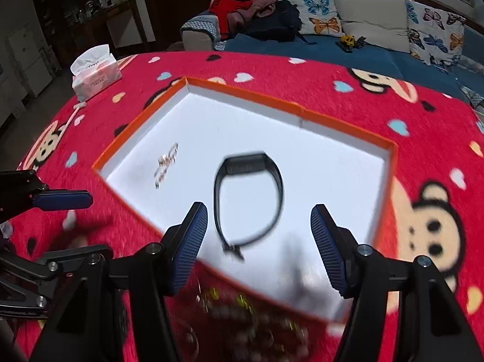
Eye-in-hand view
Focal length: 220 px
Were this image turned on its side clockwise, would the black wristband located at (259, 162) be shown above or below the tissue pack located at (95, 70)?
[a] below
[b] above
[a] below
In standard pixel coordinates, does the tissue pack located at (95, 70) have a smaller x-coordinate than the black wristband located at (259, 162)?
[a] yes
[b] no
[a] yes
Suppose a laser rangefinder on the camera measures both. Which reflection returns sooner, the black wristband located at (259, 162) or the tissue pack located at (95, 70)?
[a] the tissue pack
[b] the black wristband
[b] the black wristband
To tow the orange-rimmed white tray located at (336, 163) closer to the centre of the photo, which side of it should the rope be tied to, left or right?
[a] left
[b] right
[a] left
